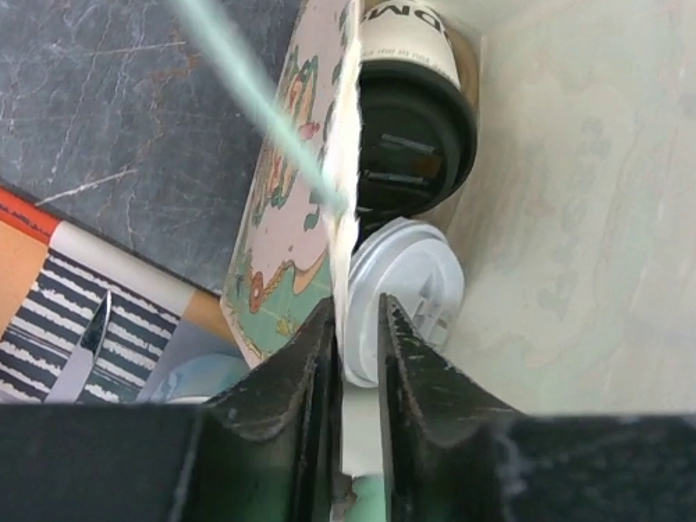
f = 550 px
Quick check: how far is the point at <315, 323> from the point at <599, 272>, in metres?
0.147 metres.
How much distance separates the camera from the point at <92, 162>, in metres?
0.354 metres.
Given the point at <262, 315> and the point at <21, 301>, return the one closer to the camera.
The point at <262, 315>.
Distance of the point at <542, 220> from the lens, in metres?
0.252 metres.
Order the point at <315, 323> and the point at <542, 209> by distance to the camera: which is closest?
The point at <315, 323>.
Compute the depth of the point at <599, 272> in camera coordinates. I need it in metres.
0.220 metres.
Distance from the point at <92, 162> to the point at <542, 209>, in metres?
0.279 metres.
